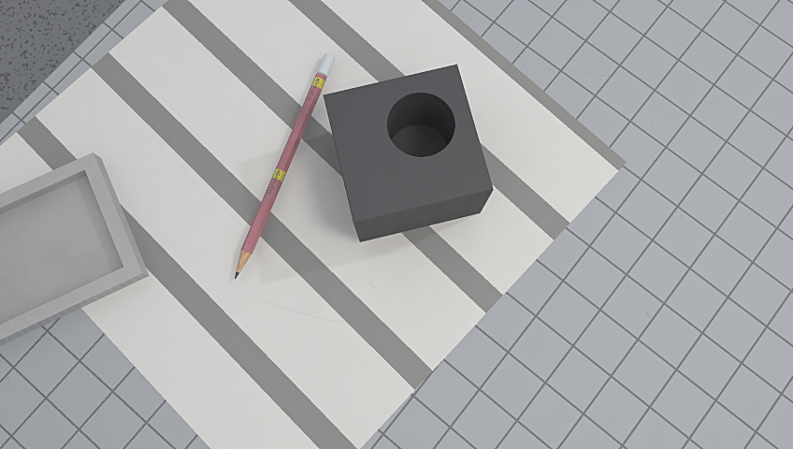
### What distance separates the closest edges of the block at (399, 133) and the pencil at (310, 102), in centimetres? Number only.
1.5

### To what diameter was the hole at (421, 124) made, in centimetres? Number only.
3.5

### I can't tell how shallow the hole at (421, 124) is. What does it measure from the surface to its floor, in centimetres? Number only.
4.6

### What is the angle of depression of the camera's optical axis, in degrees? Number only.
78

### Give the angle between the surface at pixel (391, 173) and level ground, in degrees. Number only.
0

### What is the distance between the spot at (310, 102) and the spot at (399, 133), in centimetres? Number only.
5.7

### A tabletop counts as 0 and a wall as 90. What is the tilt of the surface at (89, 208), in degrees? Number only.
0

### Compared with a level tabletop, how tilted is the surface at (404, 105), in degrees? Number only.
90

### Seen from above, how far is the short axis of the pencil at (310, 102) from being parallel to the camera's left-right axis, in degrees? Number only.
21

